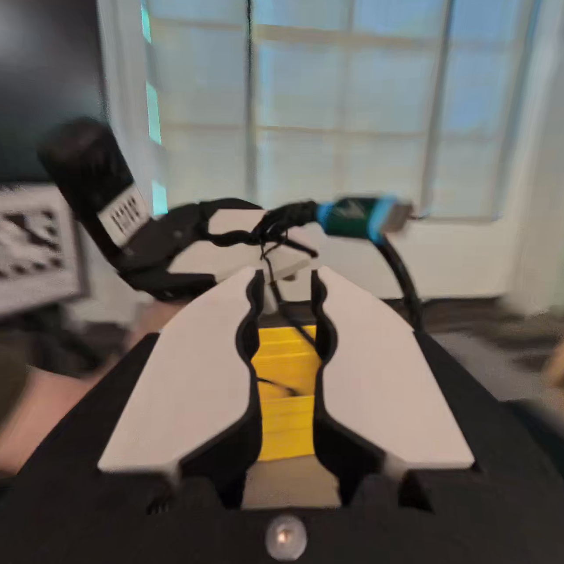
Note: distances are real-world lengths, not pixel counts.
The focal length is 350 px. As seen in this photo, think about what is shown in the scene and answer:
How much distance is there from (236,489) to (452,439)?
417 mm

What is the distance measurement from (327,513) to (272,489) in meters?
0.43

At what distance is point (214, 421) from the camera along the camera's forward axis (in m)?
0.07

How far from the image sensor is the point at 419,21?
8.975ft

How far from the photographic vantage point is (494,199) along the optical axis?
3.20 metres

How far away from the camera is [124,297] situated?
8.970 ft

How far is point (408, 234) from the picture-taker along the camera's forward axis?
310.8cm

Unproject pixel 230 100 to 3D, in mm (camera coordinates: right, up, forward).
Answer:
(-394, 1360, 2727)

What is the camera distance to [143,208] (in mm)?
275

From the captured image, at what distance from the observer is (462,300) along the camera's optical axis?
3397 millimetres

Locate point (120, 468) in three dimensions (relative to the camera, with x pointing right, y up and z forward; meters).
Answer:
(-0.029, -0.033, 0.063)

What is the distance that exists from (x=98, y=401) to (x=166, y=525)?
0.04 meters

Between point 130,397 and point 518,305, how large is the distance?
3.86m

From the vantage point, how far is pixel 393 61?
2791mm

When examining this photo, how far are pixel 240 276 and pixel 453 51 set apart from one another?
3.53 m

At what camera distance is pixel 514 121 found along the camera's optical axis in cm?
300.4

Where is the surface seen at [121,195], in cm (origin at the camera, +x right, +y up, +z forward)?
(-11.2, 6.0, 25.2)
